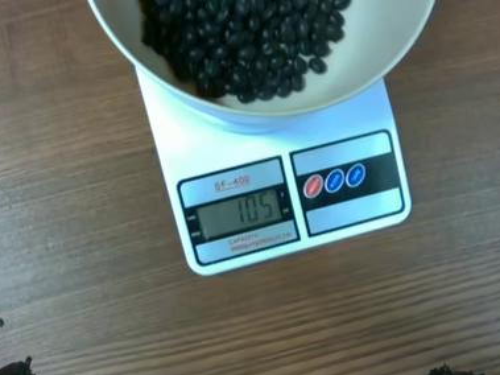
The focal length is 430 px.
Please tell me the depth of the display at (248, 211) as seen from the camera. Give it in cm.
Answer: 27.1 cm
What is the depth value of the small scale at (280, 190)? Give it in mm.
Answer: 272 mm
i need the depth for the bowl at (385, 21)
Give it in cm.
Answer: 22.1 cm
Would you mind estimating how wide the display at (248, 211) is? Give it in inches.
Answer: 0.8 in
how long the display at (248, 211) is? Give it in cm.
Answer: 5.0 cm
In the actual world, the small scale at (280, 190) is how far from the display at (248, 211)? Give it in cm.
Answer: 2.4 cm
